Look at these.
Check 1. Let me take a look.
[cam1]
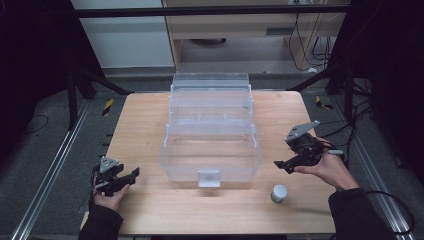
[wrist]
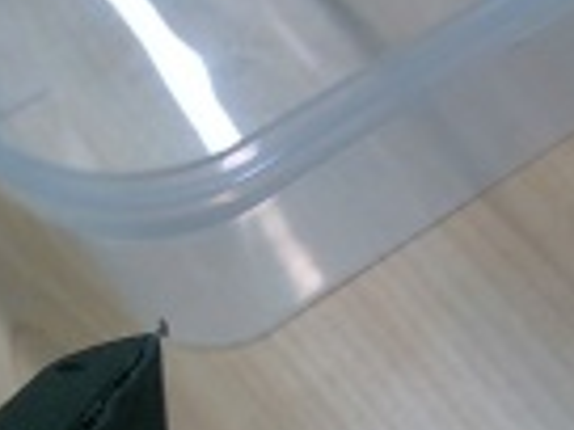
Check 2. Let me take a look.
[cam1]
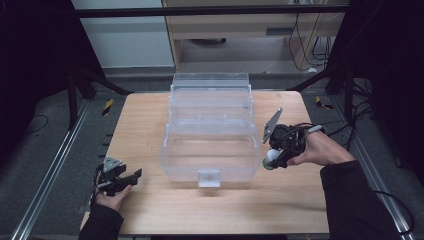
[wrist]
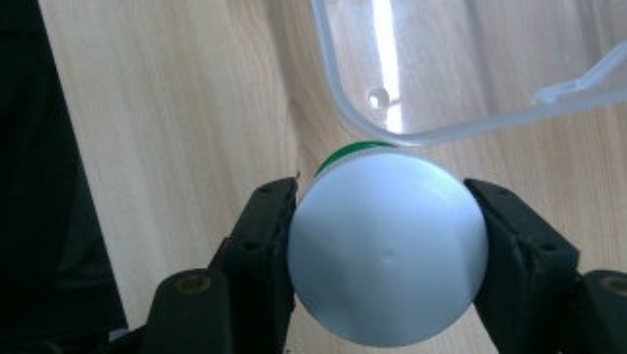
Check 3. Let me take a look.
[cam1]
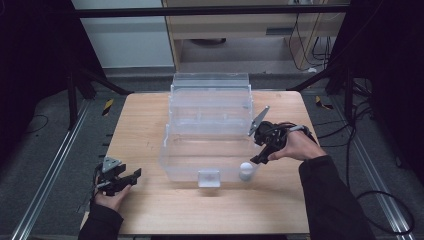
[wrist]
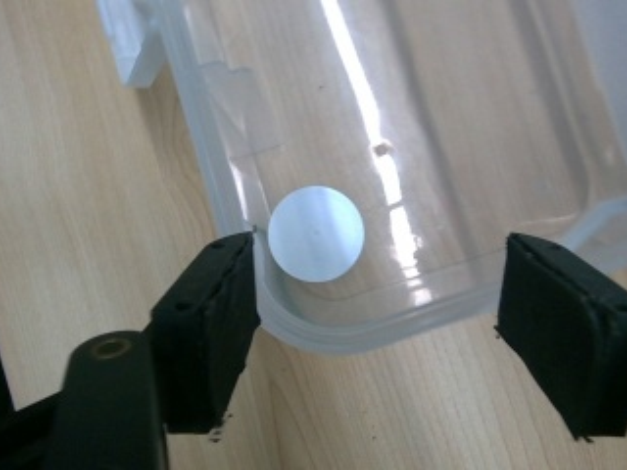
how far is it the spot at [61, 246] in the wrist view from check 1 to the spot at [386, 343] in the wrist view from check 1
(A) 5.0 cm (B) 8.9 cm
B
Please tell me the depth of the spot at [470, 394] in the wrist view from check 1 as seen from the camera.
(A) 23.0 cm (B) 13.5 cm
A
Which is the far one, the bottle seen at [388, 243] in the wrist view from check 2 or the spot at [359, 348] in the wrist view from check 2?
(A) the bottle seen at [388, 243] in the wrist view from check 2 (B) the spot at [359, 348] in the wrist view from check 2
B
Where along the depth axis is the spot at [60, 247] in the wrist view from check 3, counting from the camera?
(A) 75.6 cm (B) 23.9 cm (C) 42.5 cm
B
